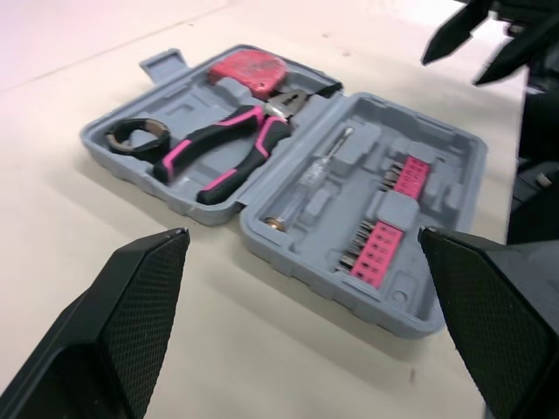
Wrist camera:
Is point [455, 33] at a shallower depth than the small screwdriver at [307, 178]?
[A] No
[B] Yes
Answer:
A
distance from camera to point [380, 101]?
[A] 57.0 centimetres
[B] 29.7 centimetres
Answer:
B
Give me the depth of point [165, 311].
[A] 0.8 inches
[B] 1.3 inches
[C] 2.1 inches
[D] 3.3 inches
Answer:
D
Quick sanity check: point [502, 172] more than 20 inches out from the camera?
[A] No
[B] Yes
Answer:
A
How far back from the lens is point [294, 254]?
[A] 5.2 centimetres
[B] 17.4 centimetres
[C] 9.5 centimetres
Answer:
B
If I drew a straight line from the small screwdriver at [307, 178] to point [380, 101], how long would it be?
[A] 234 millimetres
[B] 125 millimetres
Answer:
B
